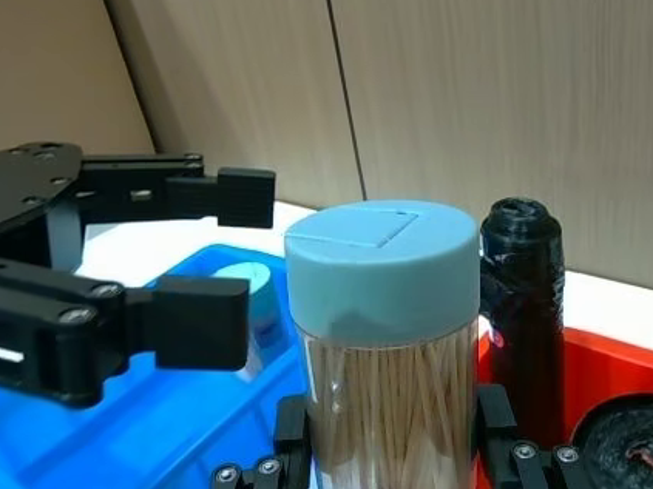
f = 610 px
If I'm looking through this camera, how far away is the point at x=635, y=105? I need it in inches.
16.5 inches
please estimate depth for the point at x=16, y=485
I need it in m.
0.335 meters
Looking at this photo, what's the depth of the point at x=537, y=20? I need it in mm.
440 millimeters
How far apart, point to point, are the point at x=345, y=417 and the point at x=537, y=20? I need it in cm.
39.7 centimeters
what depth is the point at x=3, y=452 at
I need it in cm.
42.4 centimeters
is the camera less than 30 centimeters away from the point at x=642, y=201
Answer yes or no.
no
